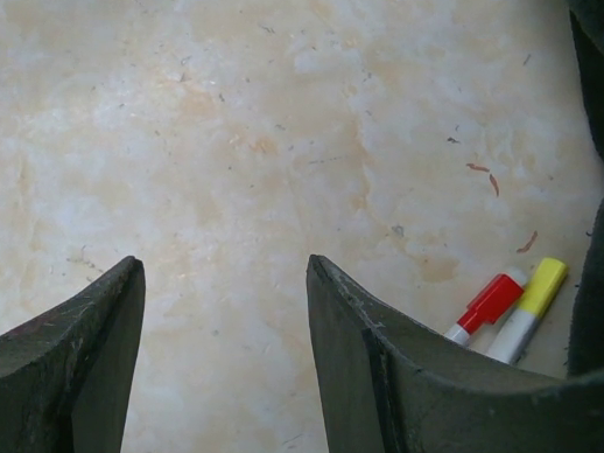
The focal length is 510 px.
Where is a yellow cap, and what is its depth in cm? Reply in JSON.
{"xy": [553, 270], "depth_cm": 24.4}
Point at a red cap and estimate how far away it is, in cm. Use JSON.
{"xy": [501, 293], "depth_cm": 24.2}
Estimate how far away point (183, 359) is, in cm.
26.9
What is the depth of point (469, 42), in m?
0.279
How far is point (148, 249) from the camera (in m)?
0.282
